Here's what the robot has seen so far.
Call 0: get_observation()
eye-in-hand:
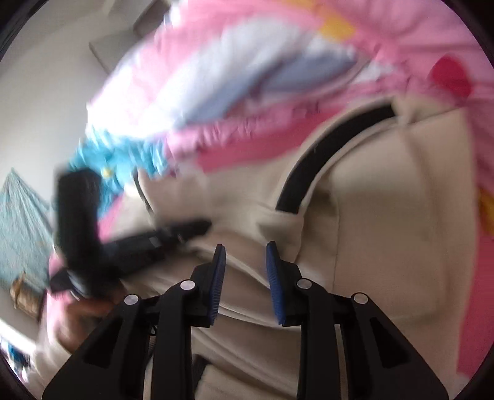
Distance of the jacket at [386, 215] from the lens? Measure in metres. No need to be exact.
0.10
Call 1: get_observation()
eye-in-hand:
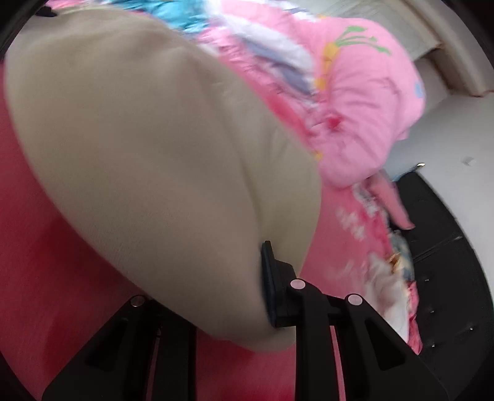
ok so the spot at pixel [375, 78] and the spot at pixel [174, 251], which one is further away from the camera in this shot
spot at pixel [375, 78]
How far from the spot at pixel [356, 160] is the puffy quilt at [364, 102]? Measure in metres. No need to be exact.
0.14
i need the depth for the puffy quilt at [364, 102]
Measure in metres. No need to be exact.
0.32
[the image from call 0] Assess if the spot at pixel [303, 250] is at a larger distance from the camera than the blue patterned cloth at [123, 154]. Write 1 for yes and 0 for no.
0
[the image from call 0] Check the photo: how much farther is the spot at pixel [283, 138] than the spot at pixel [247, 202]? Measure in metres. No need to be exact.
0.06
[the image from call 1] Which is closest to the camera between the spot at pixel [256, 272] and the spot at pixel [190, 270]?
spot at pixel [190, 270]
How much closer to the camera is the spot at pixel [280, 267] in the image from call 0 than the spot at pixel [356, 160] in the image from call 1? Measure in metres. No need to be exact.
0.27
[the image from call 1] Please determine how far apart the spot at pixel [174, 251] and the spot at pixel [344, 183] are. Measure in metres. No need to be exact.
0.42
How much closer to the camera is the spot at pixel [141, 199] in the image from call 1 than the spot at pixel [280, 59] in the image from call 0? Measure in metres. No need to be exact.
0.09
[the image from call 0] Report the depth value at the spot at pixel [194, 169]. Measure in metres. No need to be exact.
0.28
